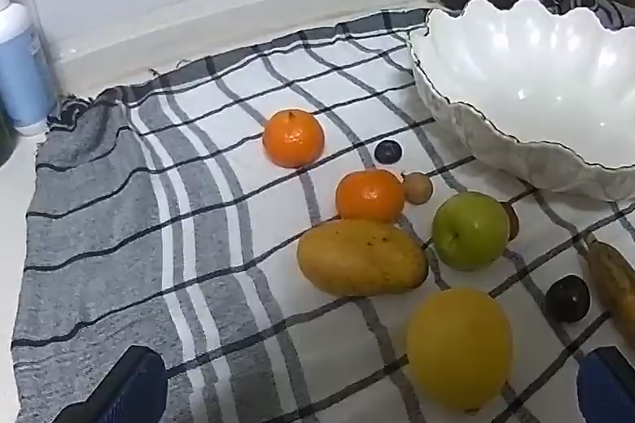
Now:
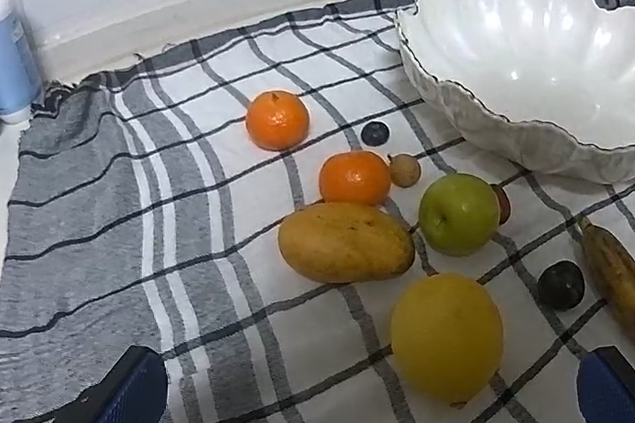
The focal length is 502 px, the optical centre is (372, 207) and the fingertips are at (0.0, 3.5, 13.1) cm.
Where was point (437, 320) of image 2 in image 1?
[450, 332]
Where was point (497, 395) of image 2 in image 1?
[507, 403]
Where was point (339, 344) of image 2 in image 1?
[357, 355]
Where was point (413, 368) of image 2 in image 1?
[426, 377]
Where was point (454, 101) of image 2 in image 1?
[466, 122]
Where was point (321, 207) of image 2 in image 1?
[337, 223]
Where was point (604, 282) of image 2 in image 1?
[608, 296]
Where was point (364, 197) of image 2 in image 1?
[379, 214]
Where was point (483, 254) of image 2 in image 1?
[494, 269]
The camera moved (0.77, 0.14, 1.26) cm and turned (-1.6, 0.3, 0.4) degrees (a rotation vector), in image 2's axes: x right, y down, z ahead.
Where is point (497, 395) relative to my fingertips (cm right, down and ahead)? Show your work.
In image 1: (507, 403)
Lens distortion: too large to triangulate
Estimated depth: about 24.1 cm
Right of the camera: about 6.4 cm
Down from the camera: about 9.7 cm
Offset = (right, down, depth) - fingertips = (6.4, 9.7, 24.1) - (0.0, 3.5, 13.1) = (6.4, 6.2, 11.0) cm
If I closed now, would that point be between the fingertips? no
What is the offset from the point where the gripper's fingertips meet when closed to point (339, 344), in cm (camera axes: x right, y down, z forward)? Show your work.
In image 1: (357, 355)
Lens distortion: small
Without the rotation = (357, 355) rotated by (1.6, -0.3, -0.4) degrees = (355, 340)
Disparity in x = 355 - 339 = 16 px
Pixels from centre = 355 - 372 = -17 px
Depth = (focal length * move right - pixels from centre * move ahead) / disparity = (502 * 0.77 - (-17) * 1.26) / 16 = (386.54 - (-21.42)) / 16 = 407.96 / 16 = 25.5 cm
Right of the camera = (x - centre x) * depth / focal length = (339 - 372) * 25.5 / 502 = -1.7 cm
Down from the camera = (y - centre y) * depth / focal length = (344 - 207) * 25.5 / 502 = 7.0 cm
Offset = (right, down, depth) - fingertips = (-1.7, 7.0, 25.5) - (0.0, 3.5, 13.1) = (-1.7, 3.5, 12.4) cm
If I closed now, would that point be between the fingertips? no
